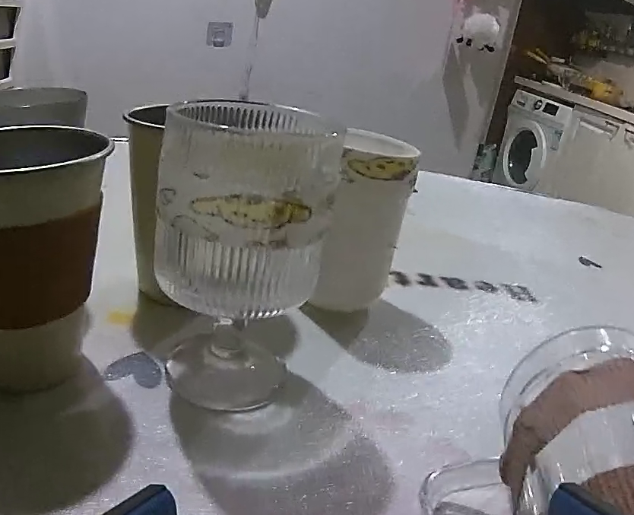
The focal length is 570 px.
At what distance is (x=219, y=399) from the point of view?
0.778ft

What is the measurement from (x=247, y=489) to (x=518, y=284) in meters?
0.308

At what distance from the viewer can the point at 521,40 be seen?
3193 mm

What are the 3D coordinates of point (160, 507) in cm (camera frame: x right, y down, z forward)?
(-3.6, 5.5, 11.6)

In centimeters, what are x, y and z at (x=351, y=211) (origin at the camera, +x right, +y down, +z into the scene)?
(1.8, -2.5, 30.0)

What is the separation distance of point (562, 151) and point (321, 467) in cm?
279.6

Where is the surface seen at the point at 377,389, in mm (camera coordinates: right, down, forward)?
(29, 63, 266)

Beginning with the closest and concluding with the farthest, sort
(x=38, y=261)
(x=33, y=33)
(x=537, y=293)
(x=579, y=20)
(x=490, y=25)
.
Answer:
(x=38, y=261)
(x=537, y=293)
(x=33, y=33)
(x=490, y=25)
(x=579, y=20)

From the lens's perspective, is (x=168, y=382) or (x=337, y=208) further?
(x=337, y=208)

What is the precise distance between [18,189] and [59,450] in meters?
0.099

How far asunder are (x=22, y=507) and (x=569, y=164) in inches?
110.48

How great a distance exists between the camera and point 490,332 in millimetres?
343

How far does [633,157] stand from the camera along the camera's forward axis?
2.117m

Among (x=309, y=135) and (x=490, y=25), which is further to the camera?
(x=490, y=25)

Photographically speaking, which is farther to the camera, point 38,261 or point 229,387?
point 229,387

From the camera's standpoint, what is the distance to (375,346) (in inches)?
11.98

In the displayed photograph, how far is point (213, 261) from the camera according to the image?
0.201 metres

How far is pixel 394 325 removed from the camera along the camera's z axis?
13.01 inches

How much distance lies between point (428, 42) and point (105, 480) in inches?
48.12

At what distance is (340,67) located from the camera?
4.003 ft

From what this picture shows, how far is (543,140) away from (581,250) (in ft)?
8.178

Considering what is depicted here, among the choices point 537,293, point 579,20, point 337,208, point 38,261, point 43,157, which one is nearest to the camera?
point 38,261

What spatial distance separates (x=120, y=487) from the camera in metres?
0.184
